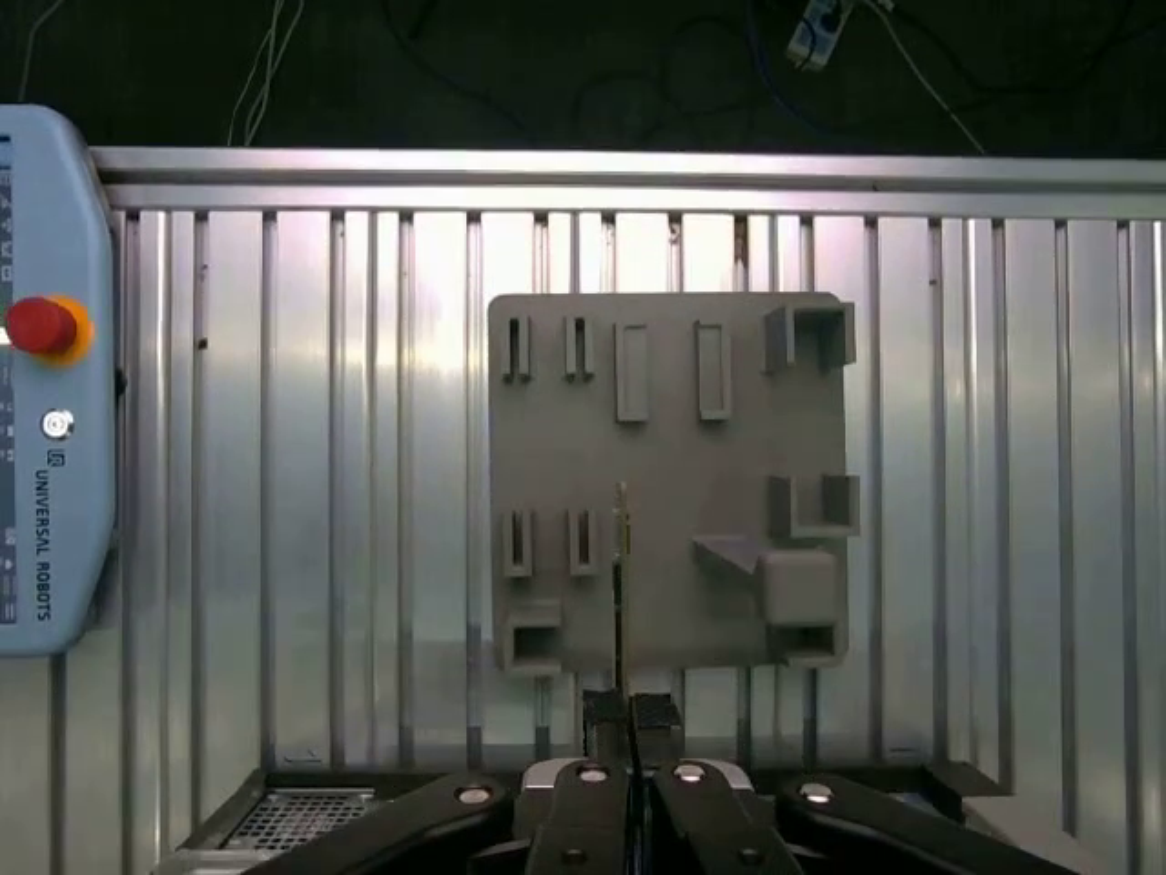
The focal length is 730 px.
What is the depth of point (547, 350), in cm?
41.7
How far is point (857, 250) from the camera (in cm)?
43.3
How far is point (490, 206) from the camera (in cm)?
42.5
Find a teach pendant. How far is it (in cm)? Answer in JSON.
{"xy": [46, 438], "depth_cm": 38.0}
